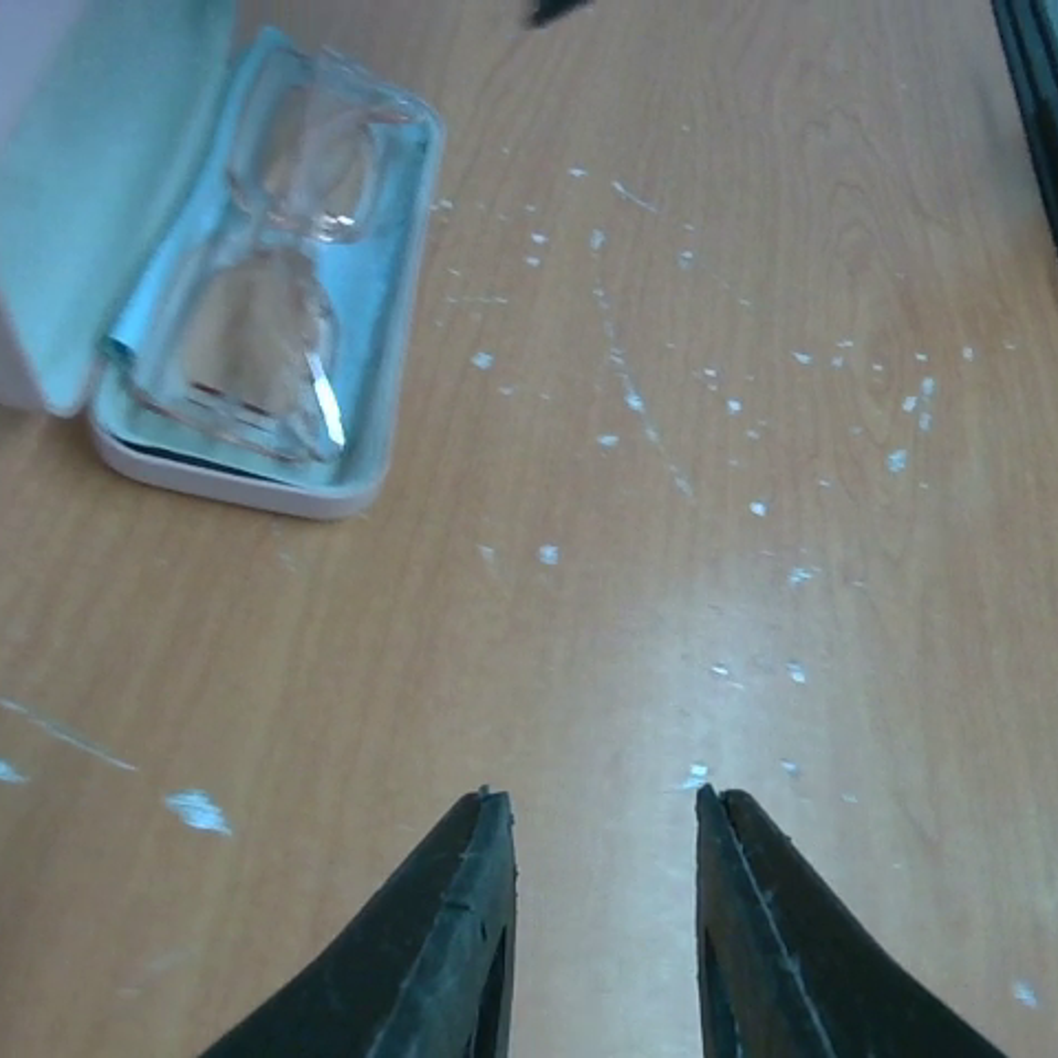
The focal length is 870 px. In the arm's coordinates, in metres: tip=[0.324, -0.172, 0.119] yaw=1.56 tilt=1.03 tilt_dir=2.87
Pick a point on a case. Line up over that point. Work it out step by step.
Case: at (164, 230)
Where the gripper would land: (403, 943)
Offset right in the picture ≈ -0.086 m
Offset up in the picture ≈ 0.161 m
Picture right, in the arm's axes = (cos(yaw), sin(yaw)) = (cos(1.56), sin(1.56)) = (0.011, 1.000)
Picture up, in the arm's axes = (-sin(yaw), cos(yaw)) = (-1.000, 0.011)
Move = offset right × picture right + offset up × picture up = -0.086 × (0.011, 1.000) + 0.161 × (-1.000, 0.011) = (-0.162, -0.084) m
New position = tip + move = (0.324, -0.172) + (-0.162, -0.084) = (0.162, -0.256) m
Length of the move = √((-0.162)² + (-0.084)²) = 0.182 m
Already lined up (within 0.02 m)? 0.182 ≥ 0.02, so no
